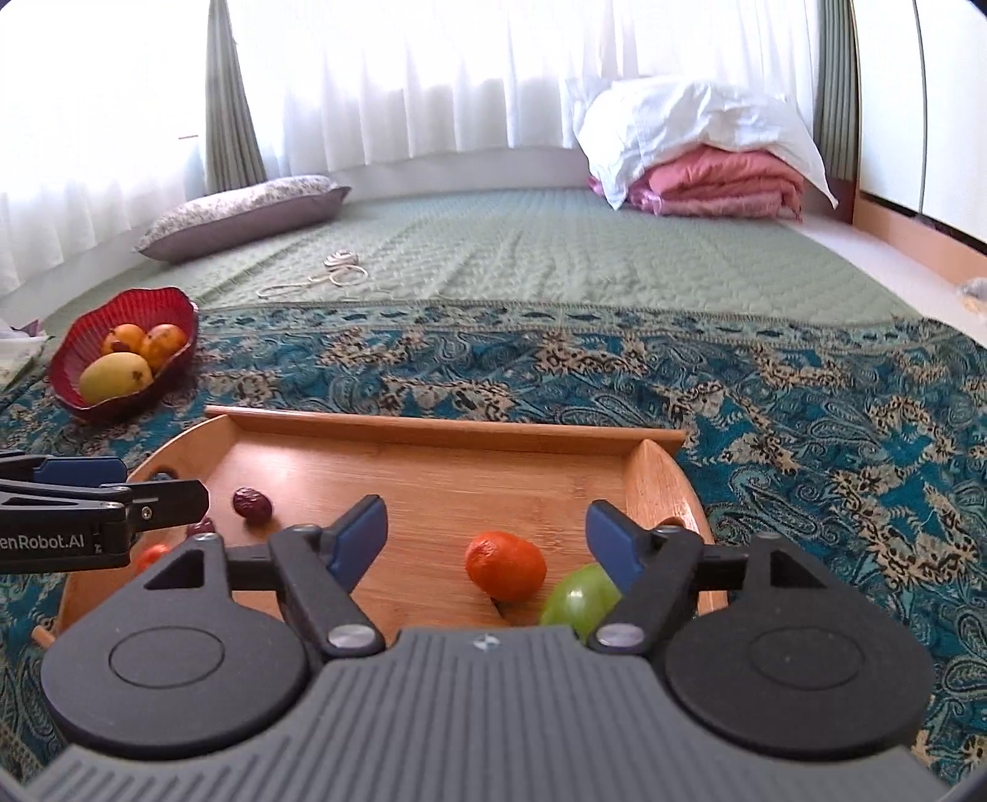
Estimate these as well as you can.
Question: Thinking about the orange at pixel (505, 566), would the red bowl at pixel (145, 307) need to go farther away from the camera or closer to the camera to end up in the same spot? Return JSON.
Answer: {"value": "closer"}

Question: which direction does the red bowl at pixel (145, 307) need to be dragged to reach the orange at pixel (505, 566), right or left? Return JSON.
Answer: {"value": "right"}

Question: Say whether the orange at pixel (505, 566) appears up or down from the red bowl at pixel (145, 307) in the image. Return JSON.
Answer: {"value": "down"}

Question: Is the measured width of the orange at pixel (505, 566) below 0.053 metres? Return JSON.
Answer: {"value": true}

